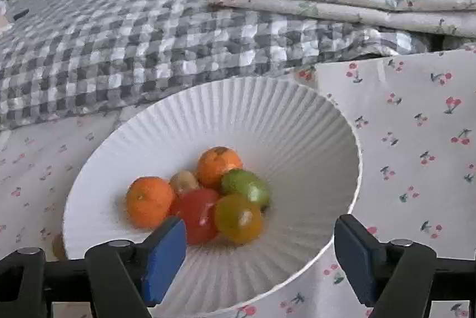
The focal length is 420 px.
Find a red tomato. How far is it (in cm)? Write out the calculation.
Pixel: (193, 208)
Endpoints: (192, 244), (195, 190)
Span in pixels = √((195 − 192)² + (244 − 190)²) = 54 px
Actual span ≈ 3.6 cm
Depth = focal length × actual span ÷ span in pixels = 420 × 3.6 ÷ 54 = 28.0 cm
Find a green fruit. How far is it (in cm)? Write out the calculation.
Pixel: (243, 182)
Endpoints: (222, 177), (269, 194)
Span in pixels = √((269 − 222)² + (194 − 177)²) = 50 px
Actual span ≈ 3.4 cm
Depth = focal length × actual span ÷ span in pixels = 420 × 3.4 ÷ 50 = 28.6 cm
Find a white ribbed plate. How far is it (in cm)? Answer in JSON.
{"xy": [289, 135], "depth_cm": 31.0}
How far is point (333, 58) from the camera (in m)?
0.369
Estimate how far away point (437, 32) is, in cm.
35.3
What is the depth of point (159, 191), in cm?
27.4
